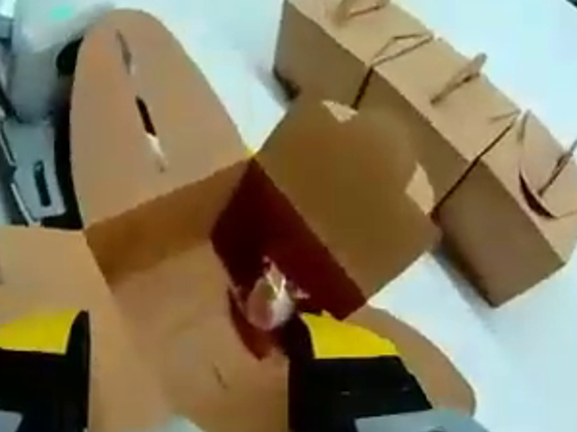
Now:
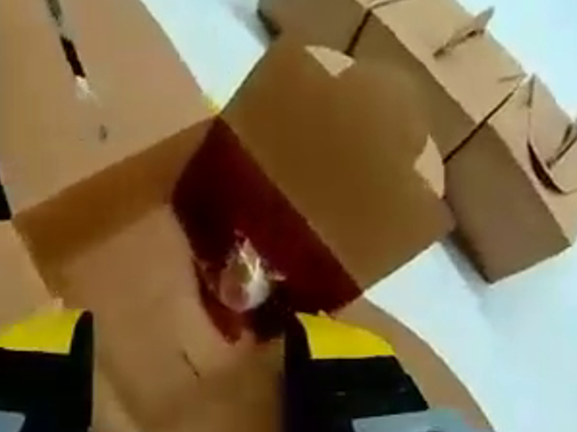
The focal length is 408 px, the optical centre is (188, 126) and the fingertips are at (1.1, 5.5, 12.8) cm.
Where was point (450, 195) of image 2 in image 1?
[444, 220]
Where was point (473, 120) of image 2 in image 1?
[467, 159]
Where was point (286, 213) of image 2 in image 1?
[307, 235]
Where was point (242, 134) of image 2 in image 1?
[272, 174]
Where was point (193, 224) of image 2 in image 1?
[230, 255]
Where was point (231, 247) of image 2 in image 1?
[260, 273]
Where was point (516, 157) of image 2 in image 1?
[509, 189]
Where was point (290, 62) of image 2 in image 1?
[308, 114]
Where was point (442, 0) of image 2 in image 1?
[439, 50]
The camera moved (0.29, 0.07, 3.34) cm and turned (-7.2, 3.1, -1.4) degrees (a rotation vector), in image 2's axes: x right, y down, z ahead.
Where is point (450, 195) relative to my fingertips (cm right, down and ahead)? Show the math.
Same point in image 1: (444, 220)
Lens distortion: too large to triangulate
Depth by eye ≈ 22.7 cm
Right of the camera ≈ 17.4 cm
Down from the camera ≈ 4.6 cm
Offset = (right, down, depth) − fingertips = (17.4, 4.6, 22.7) − (1.1, 5.5, 12.8) = (16.3, -0.9, 9.9) cm
Between the fingers? no
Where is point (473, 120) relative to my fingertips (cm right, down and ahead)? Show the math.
Same point in image 1: (467, 159)
Lens distortion: large, but it has little effect on this depth
Corrected for the turn = (467, 159) rotated by (7.2, -3.1, 1.4) degrees = (435, 114)
Shift in x = 435 − 473 = -38 px
Pixels from centre = 435 − 188 = 247 px
Depth = (focal length × move right − pixels from centre × move ahead) / shift = (408 × 0.29 − 247 × 3.34) / (-38) = (118.32 − 824.98) / (-38) = -706.66 / (-38) = 18.6 cm
Right of the camera ≈ 15.8 cm
Down from the camera ≈ -0.3 cm
Offset = (right, down, depth) − fingertips = (15.8, -0.3, 18.6) − (1.1, 5.5, 12.8) = (14.7, -5.8, 5.8) cm
Between the fingers? no
